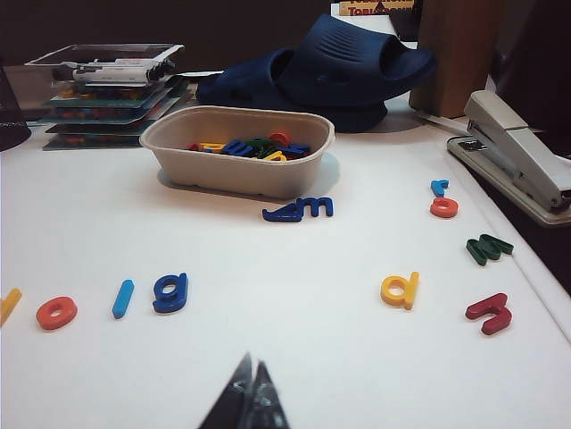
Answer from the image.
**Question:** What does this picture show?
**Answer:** Colorful plastic letters are scattered on a white table in front of a beige tub of more pieces, with dark blue clogs, a stapler and a stack of items around it.

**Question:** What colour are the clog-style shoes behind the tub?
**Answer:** Dark blue

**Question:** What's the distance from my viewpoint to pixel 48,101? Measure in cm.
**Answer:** 51.3

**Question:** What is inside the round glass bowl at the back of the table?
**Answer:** The container is not a round glass bowl but a beige plastic tub, and it holds colorful plastic letters.

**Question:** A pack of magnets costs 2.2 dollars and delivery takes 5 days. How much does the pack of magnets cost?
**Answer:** The pack of magnets costs 2.2 dollars.

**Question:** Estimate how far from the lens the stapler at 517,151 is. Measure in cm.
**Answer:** 35.7

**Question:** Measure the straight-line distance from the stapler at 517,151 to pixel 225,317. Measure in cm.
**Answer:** 28.5

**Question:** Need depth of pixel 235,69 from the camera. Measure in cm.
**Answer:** 55.3

